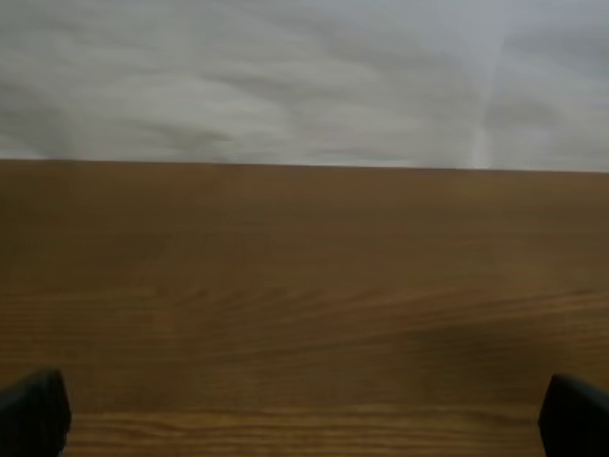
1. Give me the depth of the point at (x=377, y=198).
0.578m
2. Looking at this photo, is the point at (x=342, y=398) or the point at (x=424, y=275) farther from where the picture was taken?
the point at (x=424, y=275)
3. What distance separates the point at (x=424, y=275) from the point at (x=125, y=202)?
0.328m
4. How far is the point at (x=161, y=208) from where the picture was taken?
0.534m
